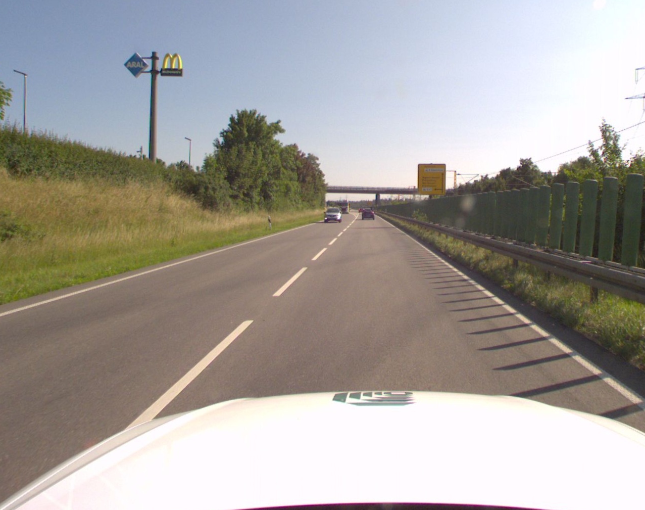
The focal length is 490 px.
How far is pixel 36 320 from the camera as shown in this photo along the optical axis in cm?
736

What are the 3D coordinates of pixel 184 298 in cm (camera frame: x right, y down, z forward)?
(-230, 71, 879)

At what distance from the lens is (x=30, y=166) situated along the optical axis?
21353mm

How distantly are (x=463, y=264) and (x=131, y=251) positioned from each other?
1071cm

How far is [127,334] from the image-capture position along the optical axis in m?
6.36

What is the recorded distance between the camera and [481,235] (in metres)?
15.0

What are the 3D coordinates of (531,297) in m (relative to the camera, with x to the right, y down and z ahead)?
(3.48, 0.70, 7.91)

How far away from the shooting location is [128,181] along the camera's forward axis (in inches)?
1128

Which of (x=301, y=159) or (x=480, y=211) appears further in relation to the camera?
(x=301, y=159)

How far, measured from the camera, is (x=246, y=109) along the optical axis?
48960 mm

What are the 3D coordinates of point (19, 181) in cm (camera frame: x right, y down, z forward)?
(-1201, -302, 2069)

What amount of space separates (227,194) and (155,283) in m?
23.9

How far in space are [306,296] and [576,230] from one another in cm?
472

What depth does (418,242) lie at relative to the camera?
20.9 m

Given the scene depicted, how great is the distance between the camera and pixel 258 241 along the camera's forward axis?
76.6ft

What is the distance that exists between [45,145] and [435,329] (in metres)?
21.5

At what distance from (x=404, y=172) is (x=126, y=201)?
22320 millimetres

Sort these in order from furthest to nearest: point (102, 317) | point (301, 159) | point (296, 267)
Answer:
point (301, 159), point (296, 267), point (102, 317)

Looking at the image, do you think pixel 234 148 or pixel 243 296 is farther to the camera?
pixel 234 148

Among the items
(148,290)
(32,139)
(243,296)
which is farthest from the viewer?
(32,139)

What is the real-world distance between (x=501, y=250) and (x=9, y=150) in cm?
1916

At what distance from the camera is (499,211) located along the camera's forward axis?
41.6 ft

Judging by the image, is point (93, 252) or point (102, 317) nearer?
point (102, 317)
